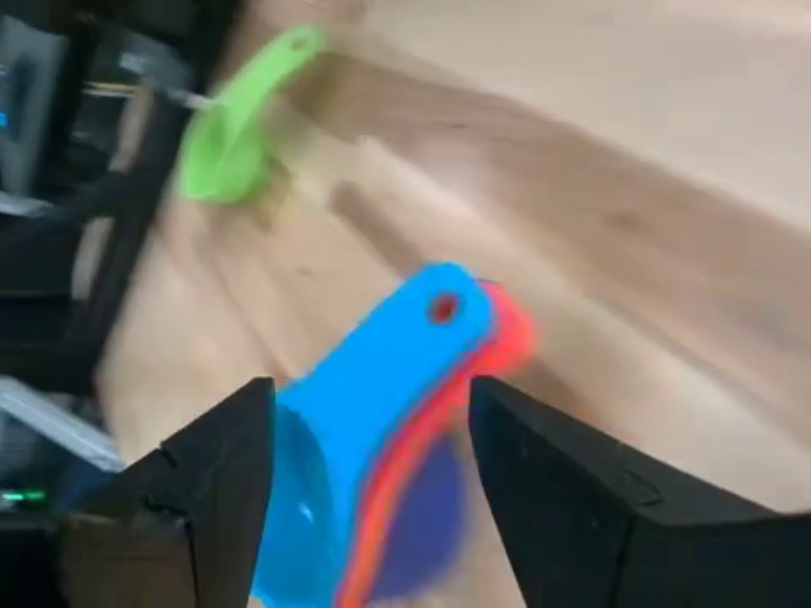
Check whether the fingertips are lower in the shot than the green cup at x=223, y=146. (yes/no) yes
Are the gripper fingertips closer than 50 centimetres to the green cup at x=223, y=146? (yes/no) yes
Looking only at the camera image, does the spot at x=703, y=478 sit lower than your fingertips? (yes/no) yes
